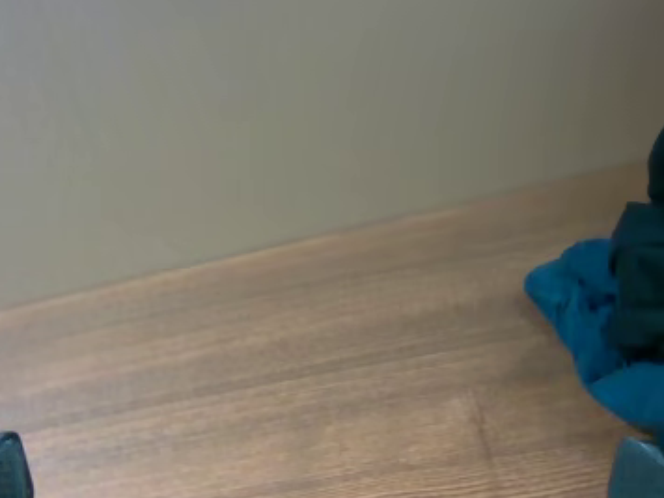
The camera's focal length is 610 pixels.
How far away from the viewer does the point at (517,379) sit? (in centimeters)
Close to 37.4 centimeters.
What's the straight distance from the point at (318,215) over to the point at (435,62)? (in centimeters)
Roughly 18.8 centimeters.
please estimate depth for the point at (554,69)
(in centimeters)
56.3 centimeters.
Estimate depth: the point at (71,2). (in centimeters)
The camera is 51.8 centimeters from the point at (71,2).
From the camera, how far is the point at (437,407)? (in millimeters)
It's about 369 millimeters away.
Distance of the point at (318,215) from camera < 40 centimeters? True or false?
false
